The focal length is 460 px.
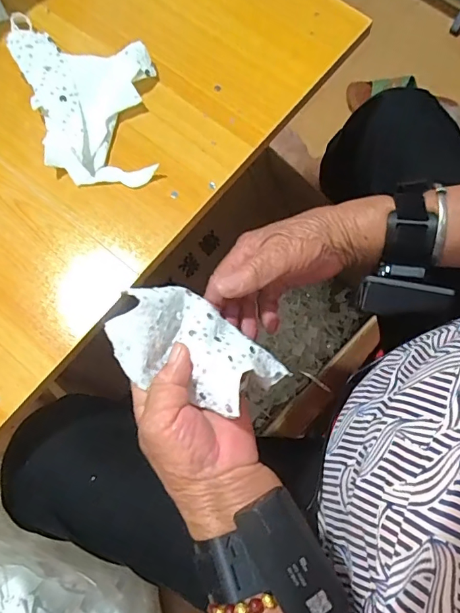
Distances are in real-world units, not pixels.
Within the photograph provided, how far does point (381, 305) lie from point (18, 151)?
0.317 metres

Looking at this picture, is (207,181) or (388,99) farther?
(388,99)

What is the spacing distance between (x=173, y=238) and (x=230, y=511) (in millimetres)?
202

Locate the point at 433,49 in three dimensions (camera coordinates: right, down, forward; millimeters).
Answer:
(423, -534, 973)

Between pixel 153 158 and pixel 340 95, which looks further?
pixel 340 95

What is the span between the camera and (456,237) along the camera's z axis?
13.10 inches

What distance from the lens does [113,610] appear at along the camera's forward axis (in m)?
0.528

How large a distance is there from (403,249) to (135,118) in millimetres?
238

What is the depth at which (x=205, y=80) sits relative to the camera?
15.38 inches

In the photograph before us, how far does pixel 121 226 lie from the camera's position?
0.358 m

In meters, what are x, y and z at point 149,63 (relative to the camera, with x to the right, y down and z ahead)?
(-0.065, -0.196, 0.380)

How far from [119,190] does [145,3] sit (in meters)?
0.180

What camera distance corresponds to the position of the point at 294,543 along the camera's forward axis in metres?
0.225

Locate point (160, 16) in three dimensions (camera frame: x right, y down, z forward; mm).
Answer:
(-60, -250, 409)

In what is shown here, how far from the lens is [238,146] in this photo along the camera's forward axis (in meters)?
0.373

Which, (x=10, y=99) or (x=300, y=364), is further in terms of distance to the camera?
(x=300, y=364)

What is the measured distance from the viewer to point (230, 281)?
0.334 m

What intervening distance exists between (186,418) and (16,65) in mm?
329

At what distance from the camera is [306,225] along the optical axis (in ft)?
1.146

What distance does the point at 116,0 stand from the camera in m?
0.411

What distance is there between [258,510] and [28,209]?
28.3 cm

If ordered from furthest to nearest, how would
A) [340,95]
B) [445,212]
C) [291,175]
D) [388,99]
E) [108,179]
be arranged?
[340,95] → [291,175] → [388,99] → [108,179] → [445,212]

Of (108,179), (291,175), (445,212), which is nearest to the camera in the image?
(445,212)
